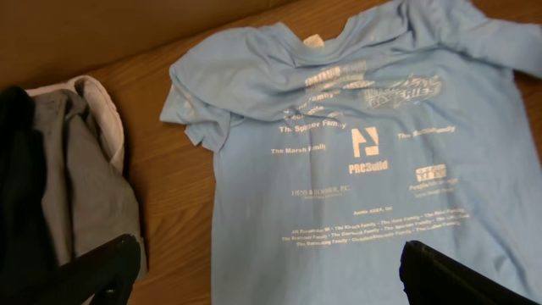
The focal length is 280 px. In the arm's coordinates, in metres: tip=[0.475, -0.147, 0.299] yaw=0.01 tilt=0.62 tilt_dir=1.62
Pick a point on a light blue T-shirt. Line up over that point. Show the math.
Light blue T-shirt: pixel (362, 126)
Going straight down, the gripper lands at: (275, 211)
Gap right in the picture ≈ 0.125 m
Gap up in the picture ≈ 0.124 m
Picture right, in the arm's axes = (cos(yaw), sin(yaw)) = (cos(0.01), sin(0.01)) = (1.000, 0.010)
Picture up, in the arm's axes = (-sin(yaw), cos(yaw)) = (-0.010, 1.000)
Move = gap right × picture right + gap up × picture up = 0.125 × (1.000, 0.010) + 0.124 × (-0.010, 1.000) = (0.124, 0.125) m
Goal = tip + move = (0.475, -0.147) + (0.124, 0.125) = (0.599, -0.022) m
Length of the move = √(0.124² + 0.125²) = 0.176 m
Already lined up (within 0.02 m)? 0.176 ≥ 0.02, so no
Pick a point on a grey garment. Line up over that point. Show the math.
Grey garment: pixel (89, 203)
Going straight down, the gripper lands at: (275, 211)
Gap right in the picture ≈ -0.222 m
Gap up in the picture ≈ 0.008 m
Picture right, in the arm's axes = (cos(yaw), sin(yaw)) = (cos(0.01), sin(0.01)) = (1.000, 0.010)
Picture up, in the arm's axes = (-sin(yaw), cos(yaw)) = (-0.010, 1.000)
Move = gap right × picture right + gap up × picture up = -0.222 × (1.000, 0.010) + 0.008 × (-0.010, 1.000) = (-0.222, 0.006) m
Goal = tip + move = (0.475, -0.147) + (-0.222, 0.006) = (0.253, -0.141) m
Length of the move = √((-0.222)² + 0.006²) = 0.222 m
Already lined up (within 0.02 m)? 0.222 ≥ 0.02, so no
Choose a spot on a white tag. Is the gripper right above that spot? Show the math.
White tag: pixel (313, 41)
Going straight down, the gripper lands at: (275, 211)
Gap right in the picture ≈ 0.053 m
Gap up in the picture ≈ 0.247 m
Picture right, in the arm's axes = (cos(yaw), sin(yaw)) = (cos(0.01), sin(0.01)) = (1.000, 0.010)
Picture up, in the arm's axes = (-sin(yaw), cos(yaw)) = (-0.010, 1.000)
Move = gap right × picture right + gap up × picture up = 0.053 × (1.000, 0.010) + 0.247 × (-0.010, 1.000) = (0.051, 0.248) m
Goal = tip + move = (0.475, -0.147) + (0.051, 0.248) = (0.526, 0.101) m
Length of the move = √(0.051² + 0.248²) = 0.253 m
Lined up (within 0.02 m)? 0.253 ≥ 0.02, so no
